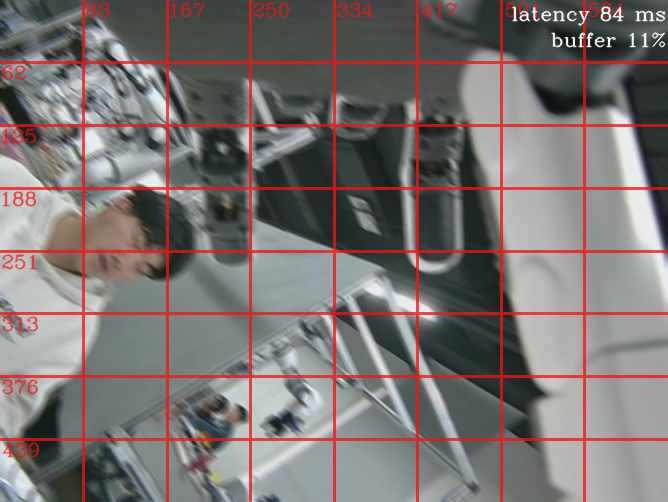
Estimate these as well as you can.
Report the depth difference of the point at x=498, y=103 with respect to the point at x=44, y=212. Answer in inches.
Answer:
-47.6
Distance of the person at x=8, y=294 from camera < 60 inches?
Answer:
Yes
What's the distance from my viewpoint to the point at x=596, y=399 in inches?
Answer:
3.3
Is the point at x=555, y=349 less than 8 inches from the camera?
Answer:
Yes
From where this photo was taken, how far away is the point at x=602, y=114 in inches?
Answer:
3.1
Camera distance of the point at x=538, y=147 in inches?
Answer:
3.2
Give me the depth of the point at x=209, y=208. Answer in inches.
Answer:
7.8
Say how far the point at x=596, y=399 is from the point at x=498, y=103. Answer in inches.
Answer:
1.7
